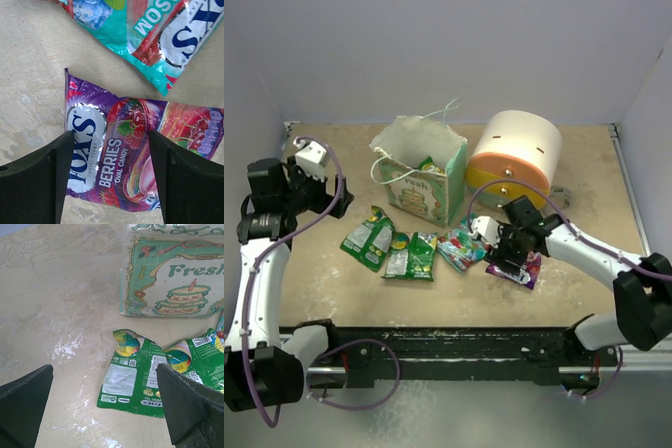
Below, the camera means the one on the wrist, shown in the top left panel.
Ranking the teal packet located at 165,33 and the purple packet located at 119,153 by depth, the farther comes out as the purple packet.
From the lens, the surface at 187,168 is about 7.4cm away.
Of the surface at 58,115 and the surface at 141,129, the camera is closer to the surface at 141,129.
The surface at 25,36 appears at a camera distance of 14.5cm.
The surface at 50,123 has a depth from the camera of 18.0cm.
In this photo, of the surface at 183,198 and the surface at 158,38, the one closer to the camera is the surface at 183,198.
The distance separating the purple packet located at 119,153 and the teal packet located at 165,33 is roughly 9.9cm.
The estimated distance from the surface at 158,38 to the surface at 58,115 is 11.1cm.
